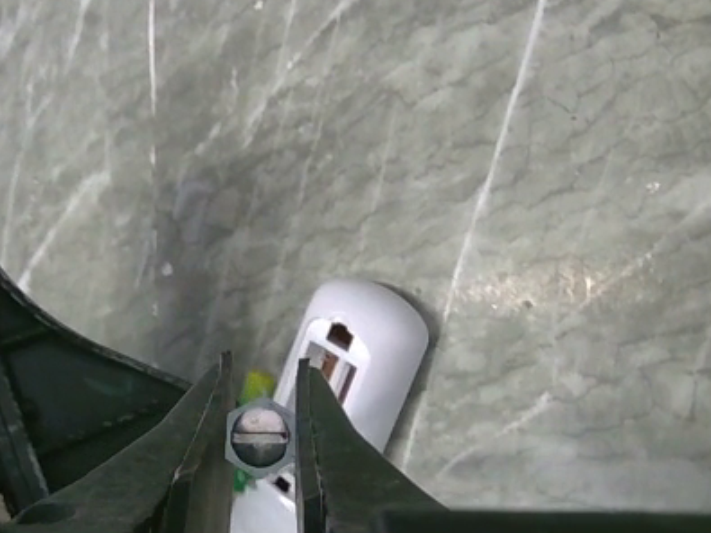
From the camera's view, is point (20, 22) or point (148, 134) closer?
point (148, 134)

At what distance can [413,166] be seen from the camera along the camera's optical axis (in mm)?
250

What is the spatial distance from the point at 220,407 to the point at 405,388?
0.126 meters

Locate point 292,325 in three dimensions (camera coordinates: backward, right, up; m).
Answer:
(-0.272, -0.025, -0.023)

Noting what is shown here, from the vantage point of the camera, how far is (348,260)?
26.1 centimetres

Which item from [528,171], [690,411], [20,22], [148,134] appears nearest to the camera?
[690,411]

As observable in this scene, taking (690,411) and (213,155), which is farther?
(213,155)

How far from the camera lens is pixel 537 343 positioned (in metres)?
0.219

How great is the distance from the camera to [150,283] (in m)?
0.321

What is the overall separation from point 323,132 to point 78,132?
164mm

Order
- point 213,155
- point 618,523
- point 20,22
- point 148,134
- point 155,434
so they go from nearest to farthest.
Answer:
point 618,523
point 155,434
point 213,155
point 148,134
point 20,22

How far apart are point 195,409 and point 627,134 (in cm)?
15.7

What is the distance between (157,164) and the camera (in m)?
0.327

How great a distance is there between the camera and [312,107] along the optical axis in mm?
278

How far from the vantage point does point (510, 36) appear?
235mm

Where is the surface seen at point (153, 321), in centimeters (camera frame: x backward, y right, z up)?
(-31.7, -9.2, -2.5)

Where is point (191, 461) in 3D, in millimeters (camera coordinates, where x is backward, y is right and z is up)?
(-90, -21, -25)

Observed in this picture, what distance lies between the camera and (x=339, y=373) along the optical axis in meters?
0.234

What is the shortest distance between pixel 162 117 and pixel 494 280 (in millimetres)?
183

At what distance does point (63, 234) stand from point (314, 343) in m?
0.192

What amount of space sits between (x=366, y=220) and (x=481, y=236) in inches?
1.77

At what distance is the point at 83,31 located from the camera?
0.374 metres

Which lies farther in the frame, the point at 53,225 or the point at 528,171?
the point at 53,225
